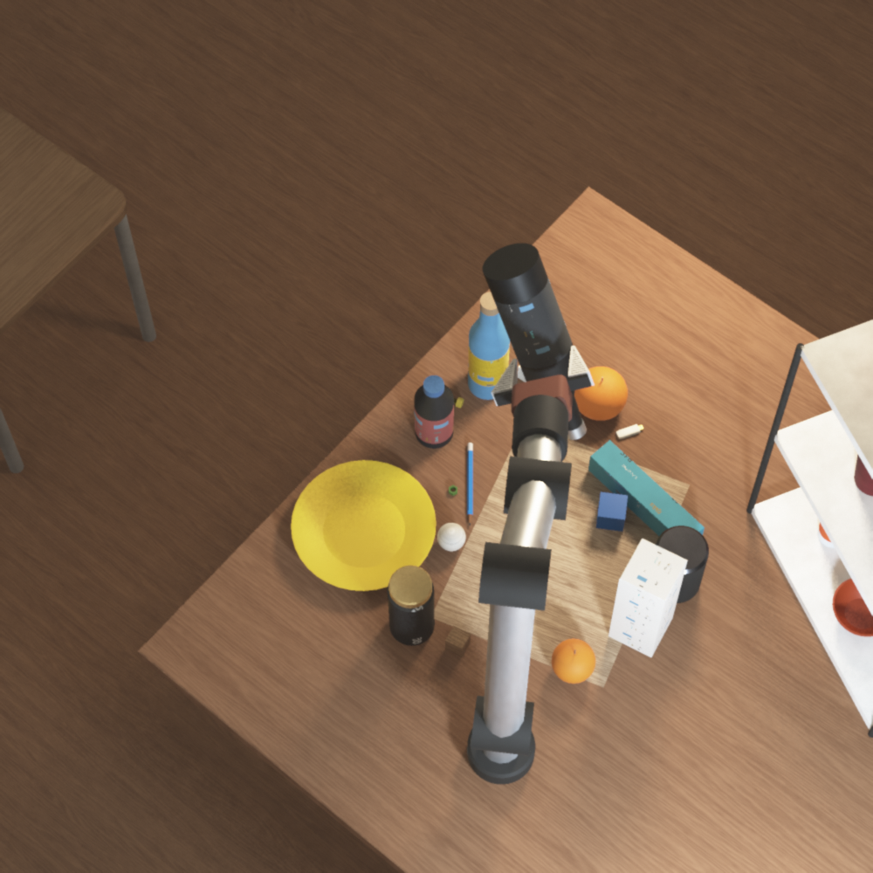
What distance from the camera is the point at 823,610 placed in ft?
9.113

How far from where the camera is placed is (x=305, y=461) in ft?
12.516

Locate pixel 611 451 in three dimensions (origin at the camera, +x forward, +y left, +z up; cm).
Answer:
(286.5, -25.6, -2.2)

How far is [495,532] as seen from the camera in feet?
9.360

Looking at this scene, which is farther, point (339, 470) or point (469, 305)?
point (469, 305)

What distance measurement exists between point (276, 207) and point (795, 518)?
1631mm

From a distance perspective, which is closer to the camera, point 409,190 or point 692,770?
point 692,770

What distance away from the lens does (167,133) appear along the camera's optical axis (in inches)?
165.07

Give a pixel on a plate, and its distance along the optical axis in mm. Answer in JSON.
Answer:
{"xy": [362, 524], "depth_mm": 2856}

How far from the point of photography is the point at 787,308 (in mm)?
3977

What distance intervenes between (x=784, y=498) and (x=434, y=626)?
1.800 ft

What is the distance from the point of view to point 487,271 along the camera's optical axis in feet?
8.257

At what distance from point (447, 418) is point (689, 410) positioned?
37.6 cm

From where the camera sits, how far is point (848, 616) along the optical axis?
9.084 ft

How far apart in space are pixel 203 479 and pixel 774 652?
140.6 centimetres

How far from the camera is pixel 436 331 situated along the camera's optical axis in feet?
12.973

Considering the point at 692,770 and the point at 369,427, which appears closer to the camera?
the point at 692,770

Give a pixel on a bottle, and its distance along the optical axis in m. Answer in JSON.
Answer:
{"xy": [532, 317], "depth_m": 2.526}

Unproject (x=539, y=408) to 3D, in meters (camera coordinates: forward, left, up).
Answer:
(2.464, -0.129, 0.036)
